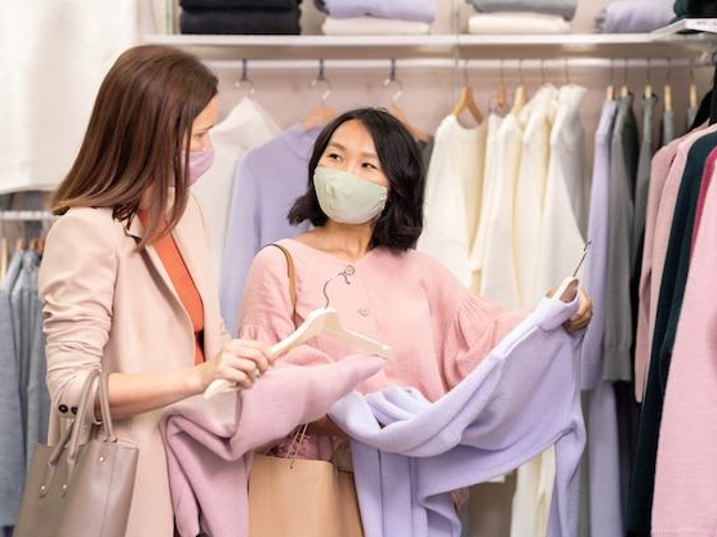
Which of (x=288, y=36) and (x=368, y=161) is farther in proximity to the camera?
(x=288, y=36)

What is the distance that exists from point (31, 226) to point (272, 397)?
2051 millimetres

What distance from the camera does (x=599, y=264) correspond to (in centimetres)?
332

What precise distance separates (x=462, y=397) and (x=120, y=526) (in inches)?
26.9

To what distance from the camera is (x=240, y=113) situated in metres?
3.64

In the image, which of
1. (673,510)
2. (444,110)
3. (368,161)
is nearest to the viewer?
(673,510)

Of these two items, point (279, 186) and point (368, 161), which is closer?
point (368, 161)

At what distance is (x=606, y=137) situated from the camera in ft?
11.2

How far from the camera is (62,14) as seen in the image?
137 inches

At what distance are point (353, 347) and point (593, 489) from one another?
1441mm

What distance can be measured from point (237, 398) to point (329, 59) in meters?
2.20

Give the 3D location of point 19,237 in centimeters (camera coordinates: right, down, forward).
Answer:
(-117, -11, 383)

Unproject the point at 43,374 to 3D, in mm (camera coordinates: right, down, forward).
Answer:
(-966, 324, 3391)

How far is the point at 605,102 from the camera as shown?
3.72 metres

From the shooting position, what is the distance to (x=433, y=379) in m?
2.39

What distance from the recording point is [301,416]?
2.06 m

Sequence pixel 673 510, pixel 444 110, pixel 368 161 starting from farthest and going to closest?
pixel 444 110 > pixel 368 161 > pixel 673 510

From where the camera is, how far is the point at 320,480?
2.19 m

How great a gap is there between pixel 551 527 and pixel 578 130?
1.62 meters

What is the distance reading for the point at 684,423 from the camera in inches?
76.8

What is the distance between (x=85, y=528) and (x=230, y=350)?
0.37 m

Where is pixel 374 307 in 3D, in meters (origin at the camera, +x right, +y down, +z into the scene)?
(0.03, 0.08, 2.40)

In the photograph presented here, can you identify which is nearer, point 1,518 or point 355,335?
point 355,335
